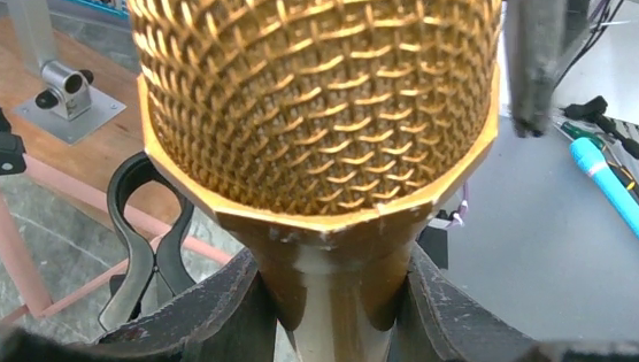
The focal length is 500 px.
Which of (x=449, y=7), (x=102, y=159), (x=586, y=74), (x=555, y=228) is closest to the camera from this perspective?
(x=449, y=7)

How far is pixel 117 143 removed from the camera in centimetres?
68.1

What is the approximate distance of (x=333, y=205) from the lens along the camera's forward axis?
7.2 centimetres

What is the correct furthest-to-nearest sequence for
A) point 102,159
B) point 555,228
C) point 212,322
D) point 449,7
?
point 555,228 > point 102,159 > point 212,322 > point 449,7

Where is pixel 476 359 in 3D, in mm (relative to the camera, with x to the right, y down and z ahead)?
(20, 23, 61)

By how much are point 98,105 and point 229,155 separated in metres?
0.715

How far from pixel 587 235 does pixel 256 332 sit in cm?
78.2

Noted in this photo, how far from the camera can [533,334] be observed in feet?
2.015

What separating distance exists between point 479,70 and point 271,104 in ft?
0.099

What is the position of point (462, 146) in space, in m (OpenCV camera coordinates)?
(0.022, -0.005, 0.075)

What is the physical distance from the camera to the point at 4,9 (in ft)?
2.752

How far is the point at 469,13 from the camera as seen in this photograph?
63 millimetres

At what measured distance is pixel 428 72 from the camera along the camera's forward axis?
0.064 m

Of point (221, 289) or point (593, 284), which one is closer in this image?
point (221, 289)

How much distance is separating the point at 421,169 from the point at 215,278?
0.186 feet

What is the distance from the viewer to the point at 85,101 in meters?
0.696

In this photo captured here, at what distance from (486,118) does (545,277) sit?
68.4 cm

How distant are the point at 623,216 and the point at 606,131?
0.216 meters

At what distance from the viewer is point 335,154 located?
6.6cm

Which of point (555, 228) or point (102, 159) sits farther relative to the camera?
point (555, 228)

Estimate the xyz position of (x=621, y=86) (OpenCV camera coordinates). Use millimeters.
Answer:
(679, -213, 1058)

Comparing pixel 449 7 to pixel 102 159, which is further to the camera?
pixel 102 159

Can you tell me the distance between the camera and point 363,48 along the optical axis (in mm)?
60
